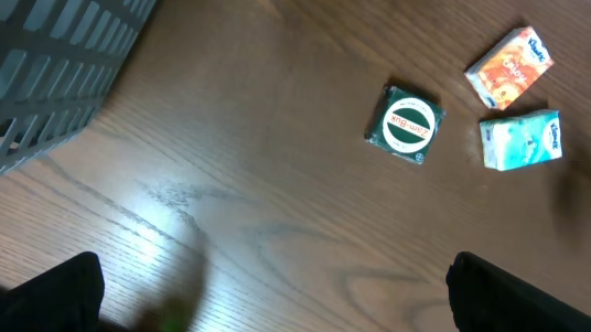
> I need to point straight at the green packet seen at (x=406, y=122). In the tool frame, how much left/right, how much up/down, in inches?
5.3 inches to the right and 2.5 inches down
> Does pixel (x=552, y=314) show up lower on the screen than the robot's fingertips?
yes
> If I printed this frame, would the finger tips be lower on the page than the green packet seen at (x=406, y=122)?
yes
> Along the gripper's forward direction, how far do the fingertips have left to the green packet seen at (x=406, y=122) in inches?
10.5 inches
